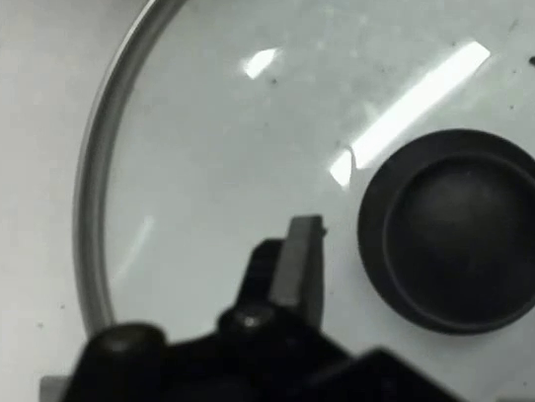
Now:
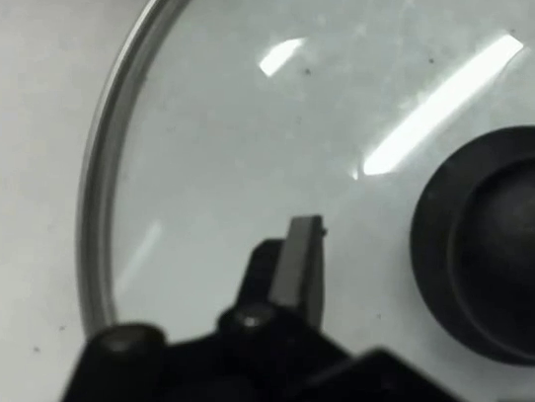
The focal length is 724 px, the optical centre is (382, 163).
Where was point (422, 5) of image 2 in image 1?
[375, 23]
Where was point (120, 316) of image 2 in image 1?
[116, 304]
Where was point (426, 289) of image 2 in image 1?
[369, 271]
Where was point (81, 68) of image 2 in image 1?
[76, 81]
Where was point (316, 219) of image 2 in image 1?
on the gripper
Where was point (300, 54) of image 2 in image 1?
[269, 66]
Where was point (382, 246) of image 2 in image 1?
[340, 235]
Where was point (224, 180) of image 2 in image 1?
[202, 178]
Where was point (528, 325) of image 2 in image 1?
[449, 299]
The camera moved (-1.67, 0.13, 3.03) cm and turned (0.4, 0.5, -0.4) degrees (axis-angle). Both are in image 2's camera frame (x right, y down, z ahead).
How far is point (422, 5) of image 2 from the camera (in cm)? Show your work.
Match in image 1: (375, 23)
Lens distortion: small
Corrected for the turn = (375, 23) rotated by (-0.4, -0.5, 0.4) degrees = (370, 28)
Parallax in x = 370 − 422 = -52 px
Pixels from centre = 370 − 382 = -12 px
Depth = (focal length × move right − pixels from centre × move ahead) / parallax = (724 × (-1.67) − (-12) × 3.03) / (-52) = (-1209.08 − (-36.36)) / (-52) = -1172.72 / (-52) = 22.6 cm
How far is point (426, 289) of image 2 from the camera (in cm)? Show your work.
Match in image 1: (369, 271)
Lens distortion: small
Corrected for the turn = (369, 271) rotated by (-0.4, -0.5, 0.4) degrees = (362, 276)
Parallax in x = 362 − 426 = -64 px
Pixels from centre = 362 − 382 = -20 px
Depth = (focal length × move right − pixels from centre × move ahead) / parallax = (724 × (-1.67) − (-20) × 3.03) / (-64) = (-1209.08 − (-60.6)) / (-64) = -1148.48 / (-64) = 17.9 cm
